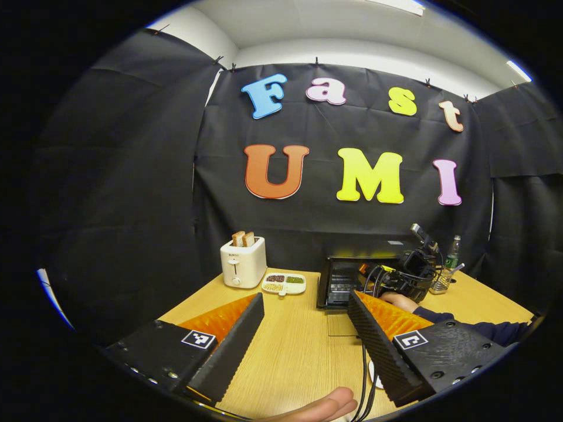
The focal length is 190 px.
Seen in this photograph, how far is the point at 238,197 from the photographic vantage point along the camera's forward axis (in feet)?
2.738

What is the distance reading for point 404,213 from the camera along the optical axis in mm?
733

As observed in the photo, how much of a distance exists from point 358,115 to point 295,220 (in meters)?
0.669

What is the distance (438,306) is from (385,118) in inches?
38.56

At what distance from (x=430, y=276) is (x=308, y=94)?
102.7 cm

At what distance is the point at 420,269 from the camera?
31.8cm

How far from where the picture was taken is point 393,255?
41.1 cm

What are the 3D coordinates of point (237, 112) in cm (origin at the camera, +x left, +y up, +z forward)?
(24.9, 57.1, 83.0)

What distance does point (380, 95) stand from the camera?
2.425 feet

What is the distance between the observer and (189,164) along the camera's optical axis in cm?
77.3

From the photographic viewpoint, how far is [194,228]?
2.726 feet

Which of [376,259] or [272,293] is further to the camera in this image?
[272,293]

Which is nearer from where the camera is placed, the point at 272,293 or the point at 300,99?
the point at 272,293

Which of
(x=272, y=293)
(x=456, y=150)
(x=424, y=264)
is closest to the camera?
(x=424, y=264)

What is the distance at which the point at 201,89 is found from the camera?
0.727 meters

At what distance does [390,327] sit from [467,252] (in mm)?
1123

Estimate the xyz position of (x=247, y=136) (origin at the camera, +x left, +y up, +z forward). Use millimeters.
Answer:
(178, 411, 841)

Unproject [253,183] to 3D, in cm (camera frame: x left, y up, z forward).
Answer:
(12.9, 14.3, 83.8)

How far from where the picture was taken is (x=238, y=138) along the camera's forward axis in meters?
0.836

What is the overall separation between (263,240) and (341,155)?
0.551 meters

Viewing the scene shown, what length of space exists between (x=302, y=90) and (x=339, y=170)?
552mm

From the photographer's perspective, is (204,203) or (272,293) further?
(204,203)

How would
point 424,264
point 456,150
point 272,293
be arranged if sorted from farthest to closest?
point 456,150 > point 272,293 > point 424,264
